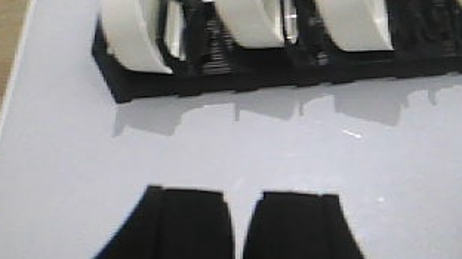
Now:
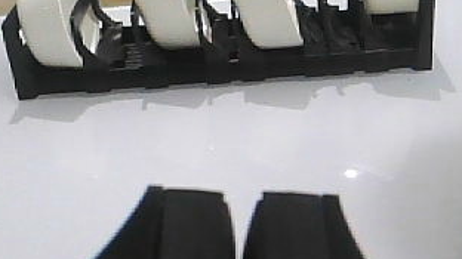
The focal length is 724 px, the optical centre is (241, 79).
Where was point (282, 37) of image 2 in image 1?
[369, 42]
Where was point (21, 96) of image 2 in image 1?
[117, 100]
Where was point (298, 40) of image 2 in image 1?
[386, 45]
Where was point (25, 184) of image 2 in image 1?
hidden
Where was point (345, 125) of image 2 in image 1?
[437, 151]
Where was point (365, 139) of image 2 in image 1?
[456, 173]
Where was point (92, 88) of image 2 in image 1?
[183, 91]
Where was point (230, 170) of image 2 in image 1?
hidden
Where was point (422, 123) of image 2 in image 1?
out of view
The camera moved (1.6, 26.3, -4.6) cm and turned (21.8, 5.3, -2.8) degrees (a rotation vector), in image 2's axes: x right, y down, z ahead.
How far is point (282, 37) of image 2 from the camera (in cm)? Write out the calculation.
Same point in image 1: (369, 42)
Lens distortion: small
With the camera's turn undone = (369, 42) rotated by (-21.8, -5.3, 2.8) degrees = (300, 330)
Parallax in y = 330 - 37 = 293 px
Pixels from centre = 330 - 79 = 251 px
Depth = (focal length * move down - pixels from centre * move ahead) / parallax = (724 * 26.3 - 251 * (-4.6)) / 293 = (19041.2 - (-1154.6)) / 293 = 20195.8 / 293 = 68.9 cm
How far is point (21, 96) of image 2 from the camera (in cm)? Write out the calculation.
Same point in image 1: (117, 100)
Lens distortion: small
With the camera's turn undone = (117, 100) rotated by (-21.8, -5.3, 2.8) degrees = (23, 388)
Parallax in y = 388 - 96 = 292 px
Pixels from centre = 388 - 79 = 309 px
Depth = (focal length * move down - pixels from centre * move ahead) / parallax = (724 * 26.3 - 309 * (-4.6)) / 292 = (19041.2 - (-1421.4)) / 292 = 20462.6 / 292 = 70.1 cm
